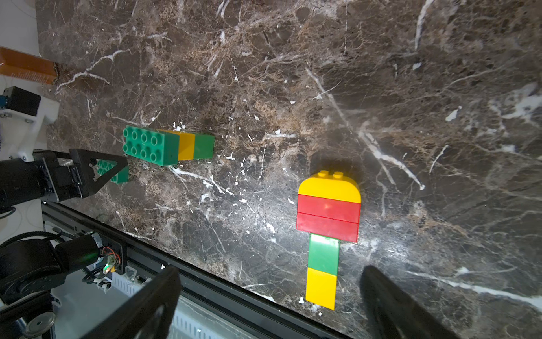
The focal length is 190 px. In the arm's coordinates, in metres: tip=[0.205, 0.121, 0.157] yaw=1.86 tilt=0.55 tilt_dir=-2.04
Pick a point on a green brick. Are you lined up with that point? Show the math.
Green brick: at (151, 145)
Going straight down, the gripper lands at: (316, 209)
Gap right in the picture ≈ -0.163 m
Gap up in the picture ≈ 0.062 m
Picture right, in the arm's axes = (cos(yaw), sin(yaw)) = (cos(1.86), sin(1.86)) = (-0.285, 0.958)
Picture up, in the arm's axes = (-sin(yaw), cos(yaw)) = (-0.958, -0.285)
Move = gap right × picture right + gap up × picture up = -0.163 × (-0.285, 0.958) + 0.062 × (-0.958, -0.285) = (-0.013, -0.174) m
New position = tip + move = (0.205, 0.121) + (-0.013, -0.174) = (0.192, -0.053) m
Length of the move = √((-0.013)² + (-0.174)²) = 0.174 m
Lined up (within 0.02 m)? 0.174 ≥ 0.02, so no
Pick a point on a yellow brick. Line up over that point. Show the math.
Yellow brick: at (320, 280)
Going straight down, the gripper lands at: (316, 209)
Gap right in the picture ≈ 0.006 m
Gap up in the picture ≈ -0.075 m
Picture right, in the arm's axes = (cos(yaw), sin(yaw)) = (cos(1.86), sin(1.86)) = (-0.285, 0.958)
Picture up, in the arm's axes = (-sin(yaw), cos(yaw)) = (-0.958, -0.285)
Move = gap right × picture right + gap up × picture up = 0.006 × (-0.285, 0.958) + (-0.075) × (-0.958, -0.285) = (0.070, 0.027) m
New position = tip + move = (0.205, 0.121) + (0.070, 0.027) = (0.275, 0.148) m
Length of the move = √(0.070² + 0.027²) = 0.075 m
Lined up to begin with (within 0.02 m)? 0.075 ≥ 0.02, so no
